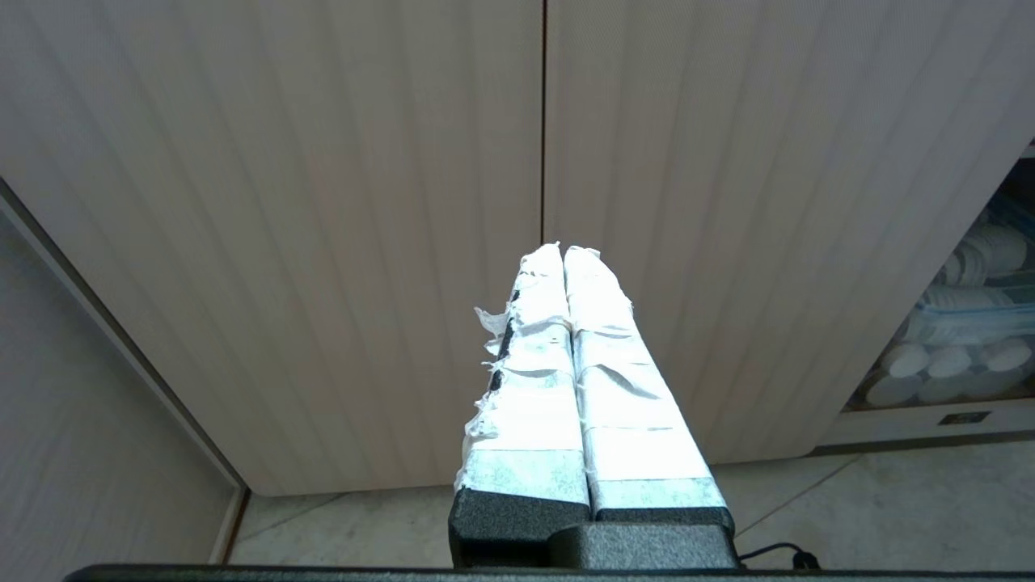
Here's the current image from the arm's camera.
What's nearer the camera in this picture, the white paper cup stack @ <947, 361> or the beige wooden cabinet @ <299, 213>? the beige wooden cabinet
